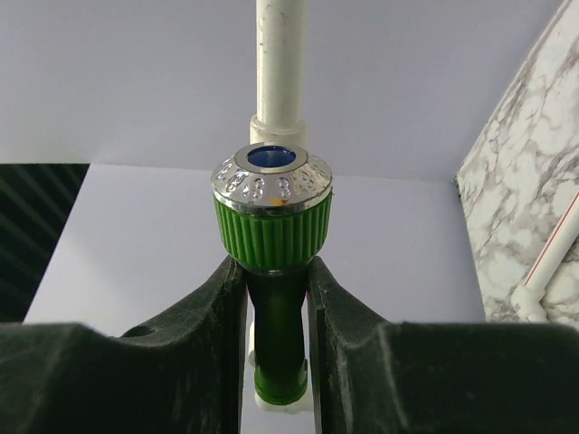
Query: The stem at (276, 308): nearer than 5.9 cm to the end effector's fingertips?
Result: yes
